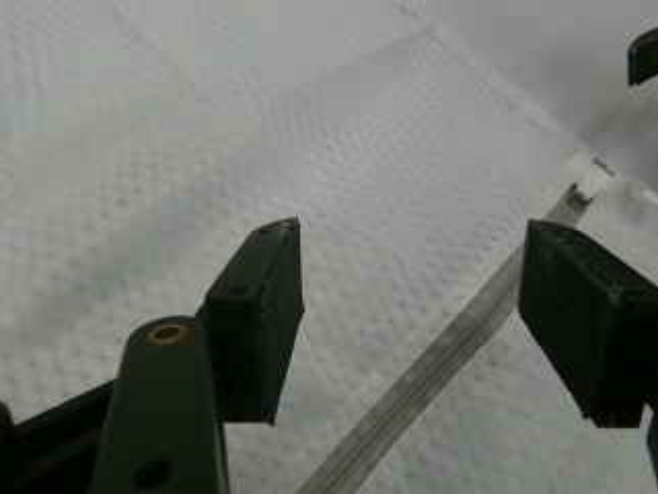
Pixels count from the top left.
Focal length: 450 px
<question>Range to the point at [332, 192]? Answer in centimeters.</question>
<answer>18.9 cm</answer>
<question>Say the depth of the point at [311, 285]. Answer in centimeters.</question>
<answer>16.9 cm</answer>
<question>How much distance separates the camera from the point at [471, 435]? Answer in centimeters.</question>
<answer>15.7 cm</answer>
